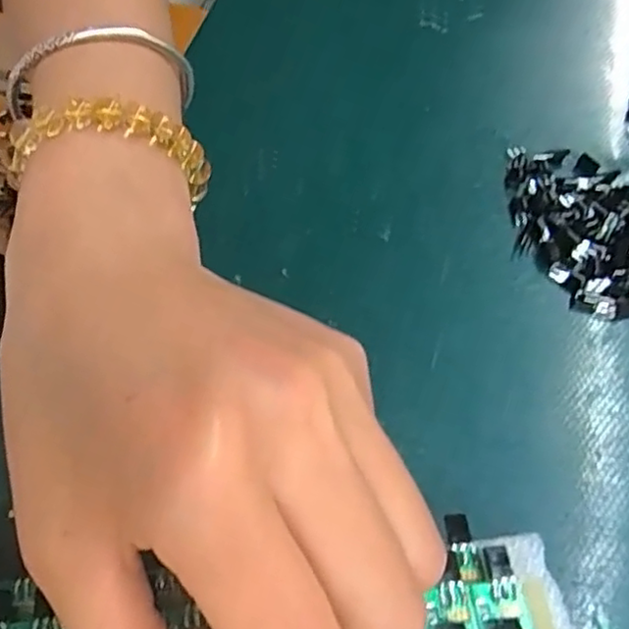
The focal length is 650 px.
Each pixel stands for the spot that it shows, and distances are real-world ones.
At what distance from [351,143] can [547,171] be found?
0.243 ft

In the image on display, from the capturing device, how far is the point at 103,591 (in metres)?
0.12

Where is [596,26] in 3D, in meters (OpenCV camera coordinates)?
(0.118, -0.126, 0.295)

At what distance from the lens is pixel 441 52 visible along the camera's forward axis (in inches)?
11.49

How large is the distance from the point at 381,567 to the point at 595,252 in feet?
0.49

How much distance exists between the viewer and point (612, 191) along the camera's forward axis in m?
0.25

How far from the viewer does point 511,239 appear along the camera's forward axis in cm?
23.9

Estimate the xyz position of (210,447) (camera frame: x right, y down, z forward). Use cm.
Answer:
(-1.7, 2.0, 10.1)

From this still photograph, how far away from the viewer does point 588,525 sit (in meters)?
0.19

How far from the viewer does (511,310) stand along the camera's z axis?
22.5cm

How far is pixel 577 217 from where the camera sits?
239 mm

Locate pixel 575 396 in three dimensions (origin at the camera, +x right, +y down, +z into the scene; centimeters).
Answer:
(7.5, 2.4, 20.8)

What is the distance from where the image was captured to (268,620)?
0.10m

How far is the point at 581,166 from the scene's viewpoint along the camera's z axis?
0.25m

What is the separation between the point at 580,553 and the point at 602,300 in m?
0.08
